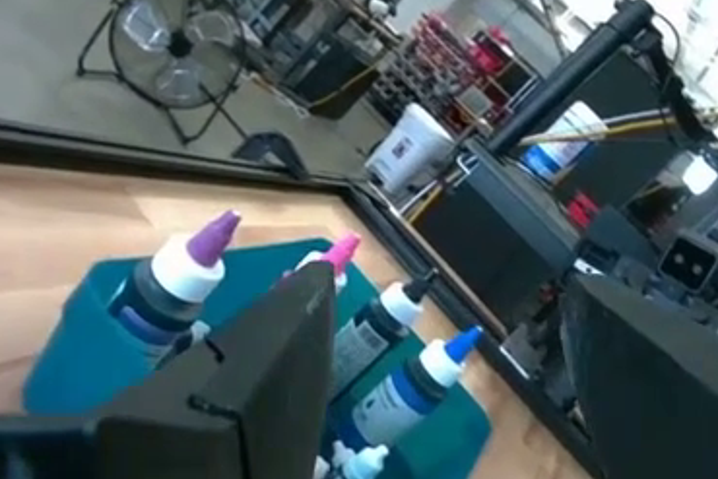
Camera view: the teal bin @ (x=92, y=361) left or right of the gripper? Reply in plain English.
To bring the tool in line with the teal bin @ (x=92, y=361), nudge it left.

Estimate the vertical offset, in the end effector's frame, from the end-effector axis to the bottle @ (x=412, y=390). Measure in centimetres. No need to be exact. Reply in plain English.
The TCP, moving up or down in gripper coordinates to center on the bottle @ (x=412, y=390), needs to go 20 centimetres down.

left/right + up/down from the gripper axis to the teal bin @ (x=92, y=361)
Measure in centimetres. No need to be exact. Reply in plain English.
The in-plane displacement from the gripper axis to the teal bin @ (x=92, y=361) amounts to 14 centimetres left and 10 centimetres down.

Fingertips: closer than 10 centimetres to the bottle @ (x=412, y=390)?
nope

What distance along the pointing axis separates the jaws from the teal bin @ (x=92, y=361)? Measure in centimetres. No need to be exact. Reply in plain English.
Measured along the approach axis, the fingertips are short of the teal bin @ (x=92, y=361) by 12 centimetres.

